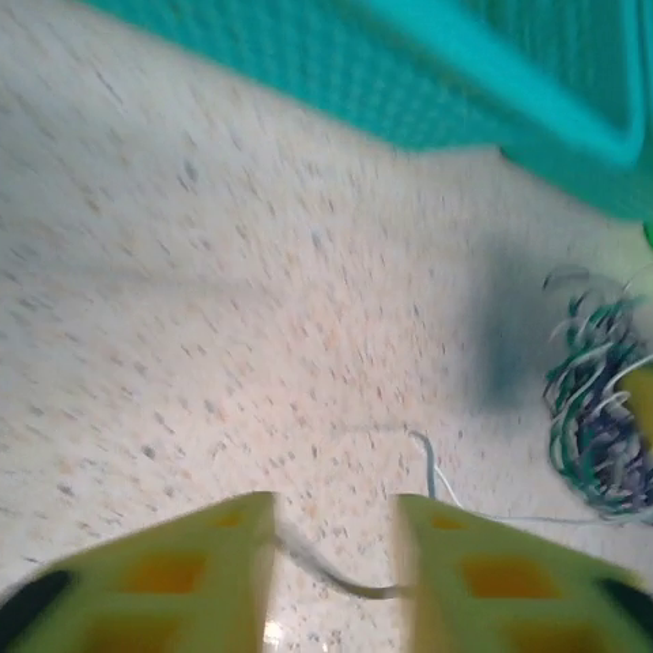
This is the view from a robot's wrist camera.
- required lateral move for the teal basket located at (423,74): Right
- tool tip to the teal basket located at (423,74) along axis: 13.3 centimetres
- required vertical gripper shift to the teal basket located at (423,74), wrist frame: 6.8 centimetres up
